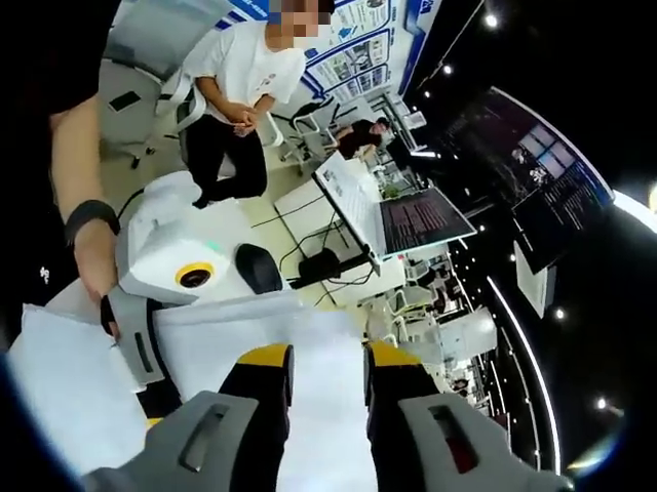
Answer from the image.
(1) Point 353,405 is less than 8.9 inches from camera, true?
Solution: yes
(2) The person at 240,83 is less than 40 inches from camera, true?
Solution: yes
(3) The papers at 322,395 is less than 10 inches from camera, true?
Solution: yes
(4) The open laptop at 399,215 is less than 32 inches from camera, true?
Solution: yes
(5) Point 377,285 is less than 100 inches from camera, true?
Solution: yes
